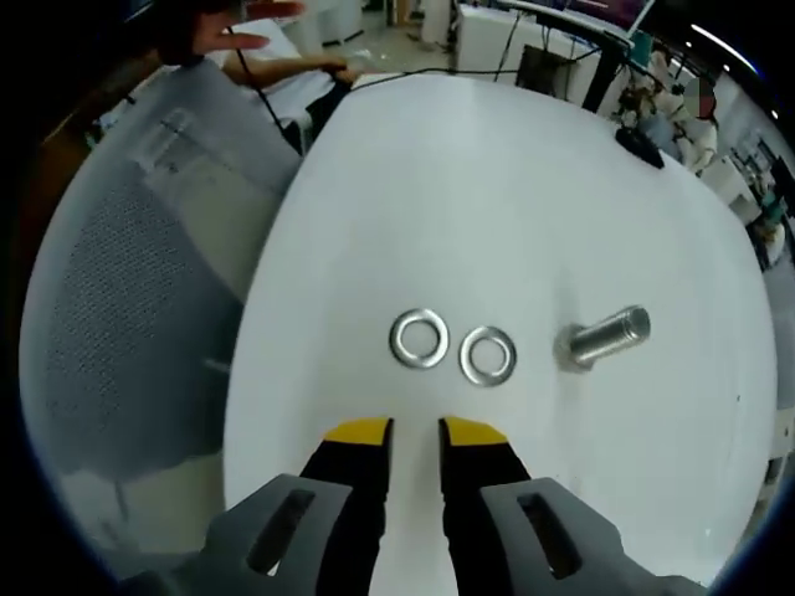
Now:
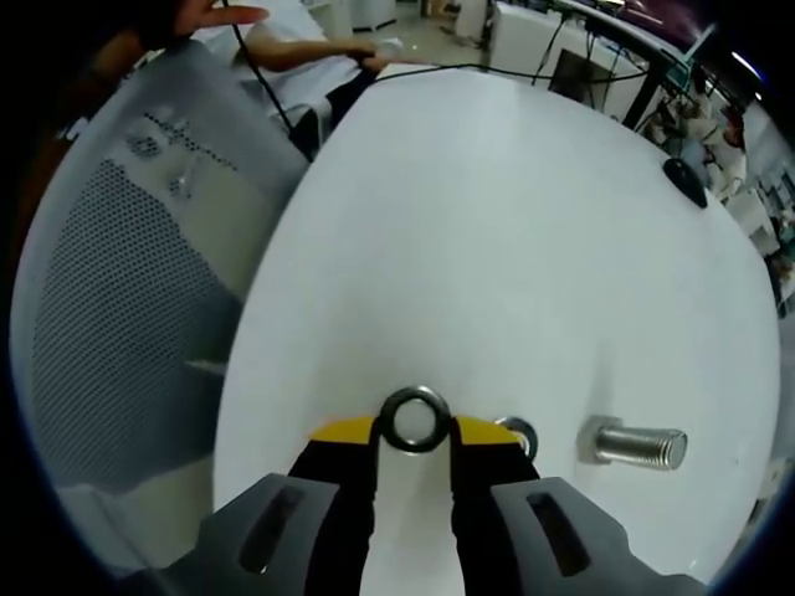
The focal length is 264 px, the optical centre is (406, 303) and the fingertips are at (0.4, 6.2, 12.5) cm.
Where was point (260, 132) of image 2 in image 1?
[262, 138]
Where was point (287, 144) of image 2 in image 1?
[284, 148]
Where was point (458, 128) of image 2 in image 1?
[426, 123]
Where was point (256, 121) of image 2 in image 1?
[260, 127]
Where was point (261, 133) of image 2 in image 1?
[263, 139]
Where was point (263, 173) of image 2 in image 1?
[265, 173]
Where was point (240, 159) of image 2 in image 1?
[243, 165]
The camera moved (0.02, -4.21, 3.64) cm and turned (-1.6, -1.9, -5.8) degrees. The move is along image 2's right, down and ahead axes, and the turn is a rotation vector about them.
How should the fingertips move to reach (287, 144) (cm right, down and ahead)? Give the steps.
Same point in image 1: (284, 148)
Lens distortion: too large to triangulate
Depth by eye ≈ 16.8 cm
Right of the camera ≈ -9.6 cm
Down from the camera ≈ -12.8 cm
Offset = (right, down, depth) - fingertips = (-9.6, -12.8, 16.8) - (0.4, 6.2, 12.5) = (-10.0, -19.0, 4.3) cm
Between the fingers? no
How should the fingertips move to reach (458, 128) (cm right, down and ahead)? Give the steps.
Same point in image 1: (426, 123)
Lens distortion: too large to triangulate
Depth by eye ≈ 18.8 cm
Right of the camera ≈ 4.5 cm
Down from the camera ≈ -15.1 cm
Offset = (right, down, depth) - fingertips = (4.5, -15.1, 18.8) - (0.4, 6.2, 12.5) = (4.1, -21.3, 6.3) cm
Between the fingers? no
